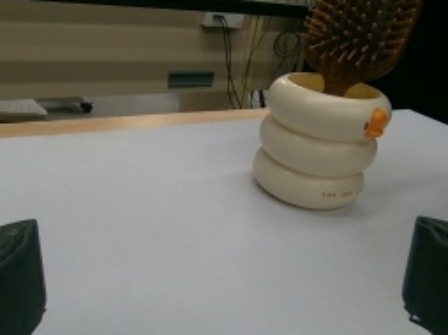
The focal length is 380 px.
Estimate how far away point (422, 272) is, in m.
0.084
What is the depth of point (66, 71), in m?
1.383
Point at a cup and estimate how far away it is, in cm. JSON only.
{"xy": [323, 141], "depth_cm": 30.2}
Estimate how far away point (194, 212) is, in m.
0.315
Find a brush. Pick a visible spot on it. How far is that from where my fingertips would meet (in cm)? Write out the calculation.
Where the fingertips would meet: pixel (216, 235), depth ≈ 11.4 cm
Brush: pixel (360, 37), depth ≈ 29.8 cm
Forward = object depth − fingertip depth = 29.8 − 11.4 = 18.4 cm
Right of the fingertips ≈ 12.9 cm
Down from the fingertips ≈ -14.2 cm
Straight-line distance = √(forward² + right² + down²) = √(18.4² + 12.9² + (-14.2)²) = 26.6 cm
